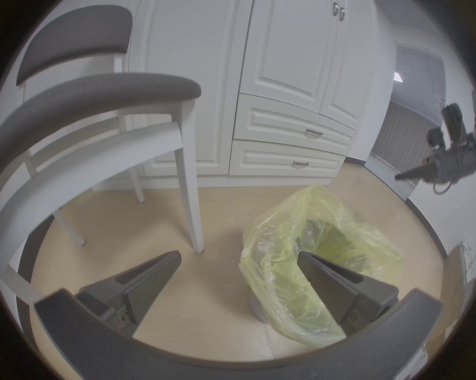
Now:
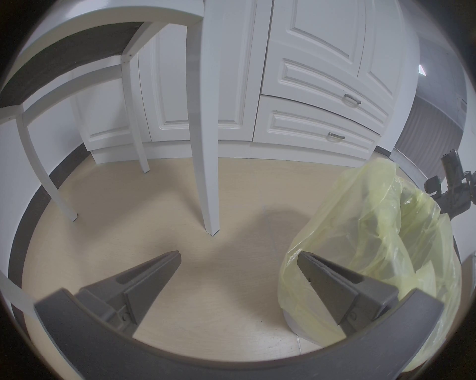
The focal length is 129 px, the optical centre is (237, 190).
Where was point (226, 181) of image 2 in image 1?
[207, 209]
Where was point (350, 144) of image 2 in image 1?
[314, 167]
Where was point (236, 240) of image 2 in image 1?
[216, 256]
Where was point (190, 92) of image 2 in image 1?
[180, 184]
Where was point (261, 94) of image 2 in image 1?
[233, 139]
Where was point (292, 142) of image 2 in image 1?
[262, 173]
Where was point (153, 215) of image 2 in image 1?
[153, 240]
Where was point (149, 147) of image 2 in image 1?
[142, 180]
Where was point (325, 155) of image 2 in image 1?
[292, 179]
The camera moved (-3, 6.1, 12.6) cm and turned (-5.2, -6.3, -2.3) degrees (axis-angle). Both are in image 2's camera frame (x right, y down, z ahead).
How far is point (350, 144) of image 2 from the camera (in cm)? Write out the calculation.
Match in image 1: (314, 167)
Lens distortion: too large to triangulate
Estimated depth ≈ 51.4 cm
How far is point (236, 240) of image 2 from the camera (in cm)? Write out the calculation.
Match in image 1: (216, 256)
Lens distortion: too large to triangulate
Estimated depth ≈ 28.5 cm
